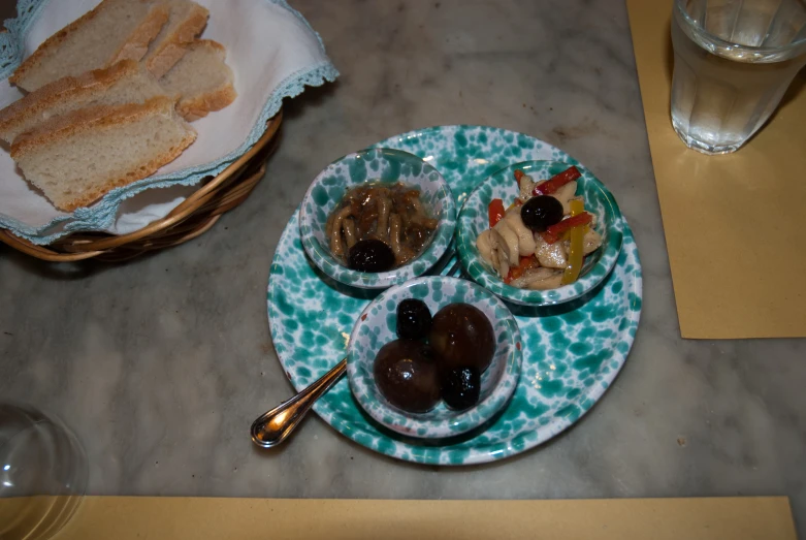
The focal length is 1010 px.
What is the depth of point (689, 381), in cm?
66.6
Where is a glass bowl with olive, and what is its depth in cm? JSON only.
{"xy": [433, 356], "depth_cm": 62.8}
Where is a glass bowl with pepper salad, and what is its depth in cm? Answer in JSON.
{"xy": [540, 233], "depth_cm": 67.1}
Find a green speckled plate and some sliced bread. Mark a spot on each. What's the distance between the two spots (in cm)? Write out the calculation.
Green speckled plate: at (546, 334), depth ≈ 66.6 cm
Sliced bread: at (100, 150), depth ≈ 71.4 cm
Gap in the image plane ≈ 33.5 cm
Depth gap = 71.4 - 66.6 = 4.8 cm
Straight-line distance = √(gap in the image plane² + depth gap²) = √(33.5² + 4.8²) = 33.8 cm
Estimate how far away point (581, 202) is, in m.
0.679
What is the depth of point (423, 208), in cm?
70.3
